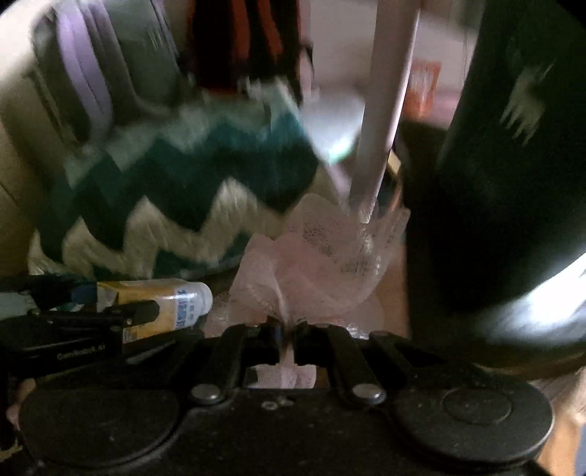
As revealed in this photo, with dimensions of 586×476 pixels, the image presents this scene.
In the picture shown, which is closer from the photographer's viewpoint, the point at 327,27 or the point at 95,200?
the point at 95,200

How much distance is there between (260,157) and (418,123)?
292mm

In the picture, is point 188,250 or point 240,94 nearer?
point 188,250

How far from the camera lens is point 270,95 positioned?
23.16 inches

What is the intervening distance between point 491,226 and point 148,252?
1.647ft

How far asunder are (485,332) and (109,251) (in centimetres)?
57.0

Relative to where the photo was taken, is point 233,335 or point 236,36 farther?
point 236,36

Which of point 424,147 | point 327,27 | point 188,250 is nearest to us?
point 424,147

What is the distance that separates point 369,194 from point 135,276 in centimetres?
48.1

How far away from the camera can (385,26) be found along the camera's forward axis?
0.25 m

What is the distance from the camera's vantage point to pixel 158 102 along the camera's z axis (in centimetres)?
52.1

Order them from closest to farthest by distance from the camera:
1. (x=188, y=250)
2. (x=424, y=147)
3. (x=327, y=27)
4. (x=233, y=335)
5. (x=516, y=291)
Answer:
(x=233, y=335), (x=516, y=291), (x=424, y=147), (x=188, y=250), (x=327, y=27)

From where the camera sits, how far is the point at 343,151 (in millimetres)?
648

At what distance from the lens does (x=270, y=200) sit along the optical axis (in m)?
0.43

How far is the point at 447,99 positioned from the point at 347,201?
83.2cm

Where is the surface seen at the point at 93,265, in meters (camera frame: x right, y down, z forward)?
(-0.371, 0.032, 0.416)

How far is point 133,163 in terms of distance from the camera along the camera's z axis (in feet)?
1.56

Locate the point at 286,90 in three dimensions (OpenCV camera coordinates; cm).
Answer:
(-1.1, -40.1, 60.9)

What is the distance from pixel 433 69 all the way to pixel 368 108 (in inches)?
23.28

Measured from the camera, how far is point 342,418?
0.05 meters

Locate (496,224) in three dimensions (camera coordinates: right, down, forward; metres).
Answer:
(0.198, -0.023, 0.208)

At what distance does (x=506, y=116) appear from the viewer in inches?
6.17

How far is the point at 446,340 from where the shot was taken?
238mm
